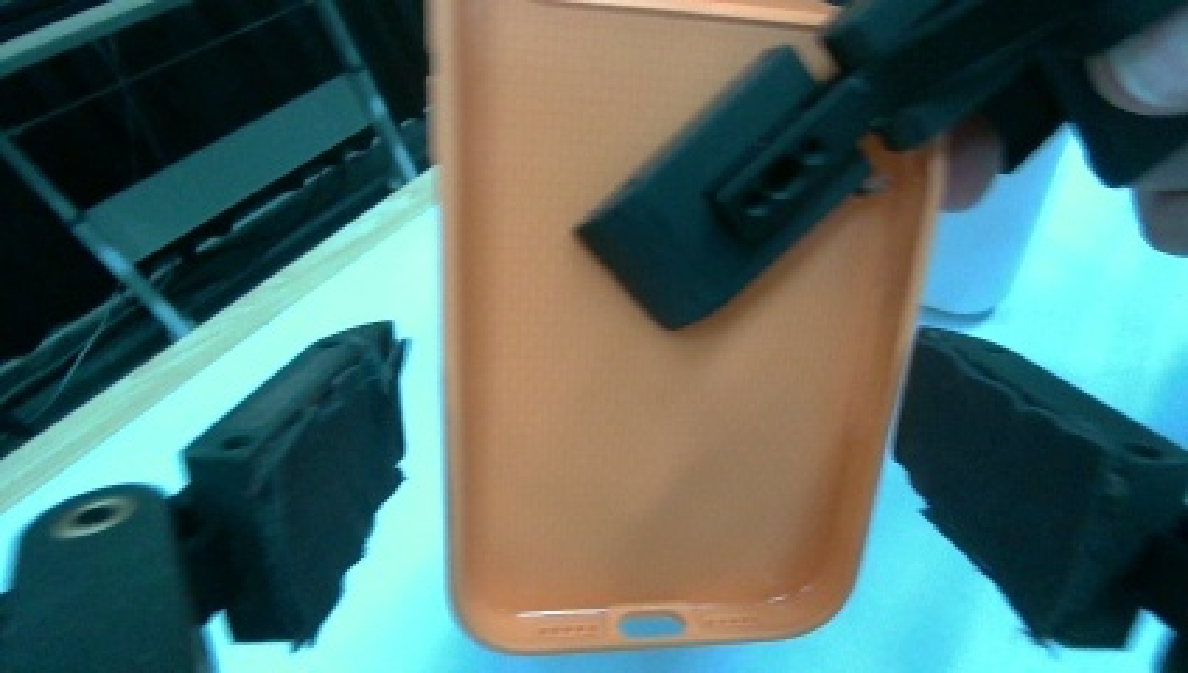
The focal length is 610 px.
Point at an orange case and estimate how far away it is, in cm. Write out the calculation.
Pixel: (665, 455)
Endpoints: (446, 325), (912, 325)
Span in pixels = 912 − 446 = 466 px
Physical span ≈ 6.7 cm
Depth = focal length × physical span / span in pixels = 610 × 6.7 / 466 = 8.8 cm
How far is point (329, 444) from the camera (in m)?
0.07
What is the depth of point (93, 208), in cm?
136.2
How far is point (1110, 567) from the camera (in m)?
0.06
